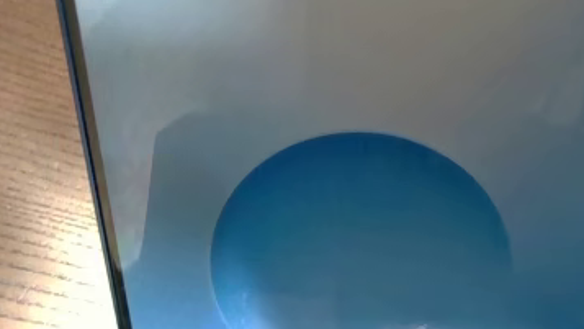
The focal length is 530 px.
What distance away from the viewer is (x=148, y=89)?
0.08 metres

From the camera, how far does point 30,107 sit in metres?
0.22

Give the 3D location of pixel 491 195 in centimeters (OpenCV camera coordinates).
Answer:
(2.9, 0.4, 7.4)

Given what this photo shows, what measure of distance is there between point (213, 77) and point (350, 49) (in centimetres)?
1.9

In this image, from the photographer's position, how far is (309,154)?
0.248 feet

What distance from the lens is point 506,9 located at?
6.5cm

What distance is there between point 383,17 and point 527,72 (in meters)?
0.02

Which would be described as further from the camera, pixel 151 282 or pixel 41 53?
pixel 41 53

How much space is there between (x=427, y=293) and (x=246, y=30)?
46 millimetres

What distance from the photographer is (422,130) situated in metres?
0.07

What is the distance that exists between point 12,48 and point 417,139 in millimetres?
188

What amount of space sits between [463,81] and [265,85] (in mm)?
26

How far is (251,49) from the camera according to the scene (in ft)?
0.24

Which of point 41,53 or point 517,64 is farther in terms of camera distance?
point 41,53

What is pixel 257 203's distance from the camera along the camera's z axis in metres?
0.08

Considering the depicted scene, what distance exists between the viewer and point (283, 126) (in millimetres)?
75

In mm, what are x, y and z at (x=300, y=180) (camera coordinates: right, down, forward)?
(1, 2, 77)

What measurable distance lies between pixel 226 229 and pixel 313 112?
0.87 inches

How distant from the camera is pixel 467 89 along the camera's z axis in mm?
69

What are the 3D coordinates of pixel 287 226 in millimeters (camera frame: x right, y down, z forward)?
(-1, 9, 79)
